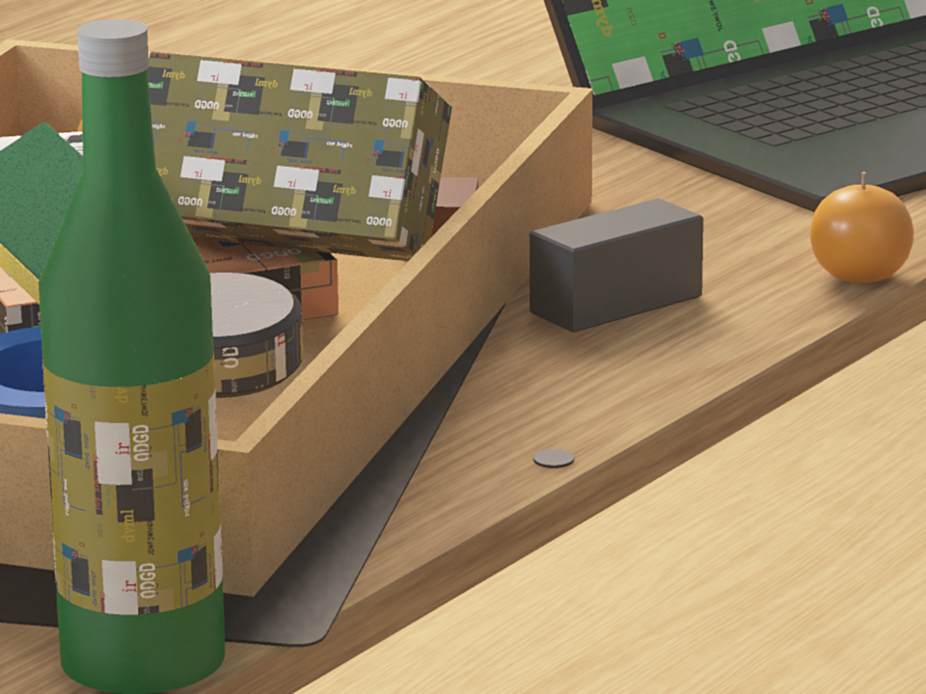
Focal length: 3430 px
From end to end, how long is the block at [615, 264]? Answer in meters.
0.11

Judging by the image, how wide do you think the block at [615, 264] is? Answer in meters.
0.06

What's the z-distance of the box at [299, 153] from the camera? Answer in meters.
1.93

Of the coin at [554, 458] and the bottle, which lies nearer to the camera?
bottle

